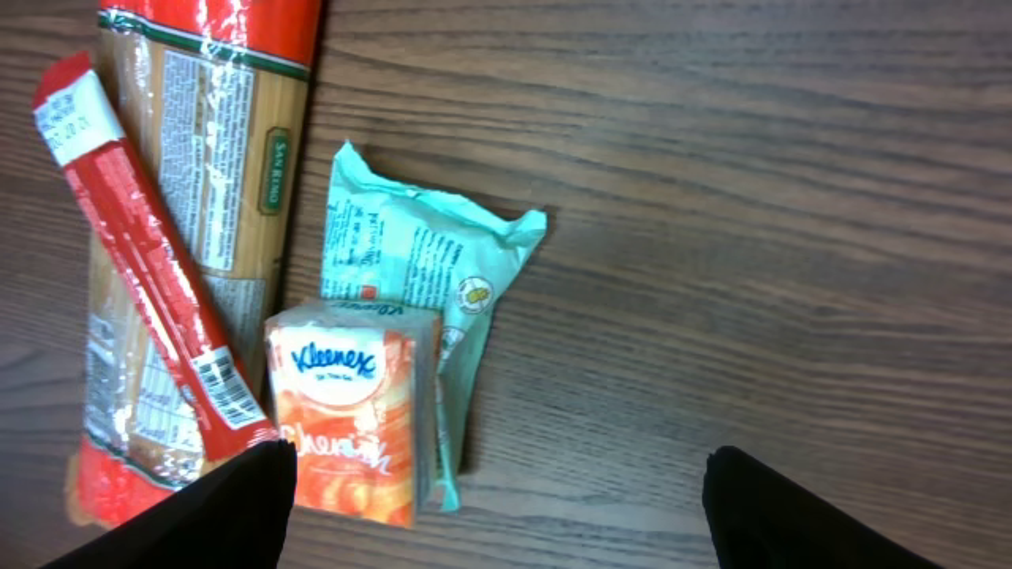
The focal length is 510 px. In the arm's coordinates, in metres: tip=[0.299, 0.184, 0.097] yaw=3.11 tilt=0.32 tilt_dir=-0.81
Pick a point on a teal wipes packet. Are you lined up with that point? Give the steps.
Teal wipes packet: at (422, 252)
Spot straight below the gripper: (565, 318)
Error right in the image ~ -0.046 m
Error up in the image ~ 0.028 m
Image right, in the arm's axes = (cos(yaw), sin(yaw)) = (cos(3.11), sin(3.11)) = (-1.000, 0.032)
Image up, in the arm's axes = (-sin(yaw), cos(yaw)) = (-0.032, -1.000)
Move = error right * image right + error up * image up = -0.046 * (-1.000, 0.032) + 0.028 * (-0.032, -1.000) = (0.045, -0.029) m
Target = tip + move = (0.299, 0.184) + (0.045, -0.029) = (0.344, 0.155) m
Length of the move = sqrt(0.045**2 + (-0.029)**2) = 0.054 m
Lined up (within 0.02 m)? 0.054 >= 0.02, so no
